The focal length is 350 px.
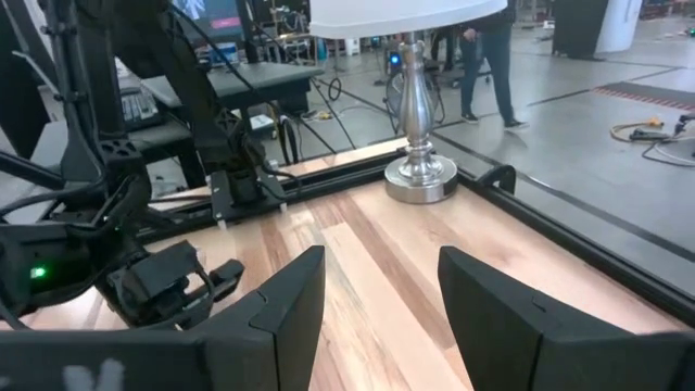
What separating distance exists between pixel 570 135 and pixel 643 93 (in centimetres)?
130.6

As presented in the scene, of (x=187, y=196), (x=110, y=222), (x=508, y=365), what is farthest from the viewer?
(x=187, y=196)

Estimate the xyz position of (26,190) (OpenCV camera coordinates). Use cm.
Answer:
(-47.2, -0.9, 51.2)

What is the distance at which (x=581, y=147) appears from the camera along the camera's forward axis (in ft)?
8.68

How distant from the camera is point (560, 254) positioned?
440 mm

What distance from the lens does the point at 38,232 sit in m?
0.30

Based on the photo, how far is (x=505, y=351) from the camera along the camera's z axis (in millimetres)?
70

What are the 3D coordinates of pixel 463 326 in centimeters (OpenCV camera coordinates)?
(2.9, 3.2, 8.8)

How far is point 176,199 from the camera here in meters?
0.69

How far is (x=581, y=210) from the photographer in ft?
6.48

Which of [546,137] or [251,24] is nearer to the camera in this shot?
[251,24]

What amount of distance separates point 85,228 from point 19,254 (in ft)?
0.16

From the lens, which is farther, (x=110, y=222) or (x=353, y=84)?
(x=353, y=84)

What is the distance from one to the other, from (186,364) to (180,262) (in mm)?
342

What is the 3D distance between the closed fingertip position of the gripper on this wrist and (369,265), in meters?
0.36

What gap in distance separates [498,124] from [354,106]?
5.332 ft

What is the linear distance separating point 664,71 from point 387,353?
202.68 inches

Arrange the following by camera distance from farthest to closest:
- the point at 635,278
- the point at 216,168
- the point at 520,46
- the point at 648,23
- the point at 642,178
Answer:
1. the point at 520,46
2. the point at 648,23
3. the point at 642,178
4. the point at 216,168
5. the point at 635,278

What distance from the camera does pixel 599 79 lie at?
13.066 ft

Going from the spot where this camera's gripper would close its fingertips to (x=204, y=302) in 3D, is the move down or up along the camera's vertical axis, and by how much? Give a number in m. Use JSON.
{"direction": "down", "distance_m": 0.094}

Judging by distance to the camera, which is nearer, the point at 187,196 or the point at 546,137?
the point at 187,196

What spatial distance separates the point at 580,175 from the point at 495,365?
8.797ft

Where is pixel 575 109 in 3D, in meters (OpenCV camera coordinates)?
(2.151, -0.835, 3.323)

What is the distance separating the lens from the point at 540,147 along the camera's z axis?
8.891 feet

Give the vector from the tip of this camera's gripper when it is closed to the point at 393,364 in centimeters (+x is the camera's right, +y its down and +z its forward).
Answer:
(3.2, 14.0, 22.4)

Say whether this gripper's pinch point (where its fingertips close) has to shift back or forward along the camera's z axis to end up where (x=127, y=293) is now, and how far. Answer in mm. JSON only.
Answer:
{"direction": "forward", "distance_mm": 214}

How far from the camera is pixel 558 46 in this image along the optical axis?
4901mm
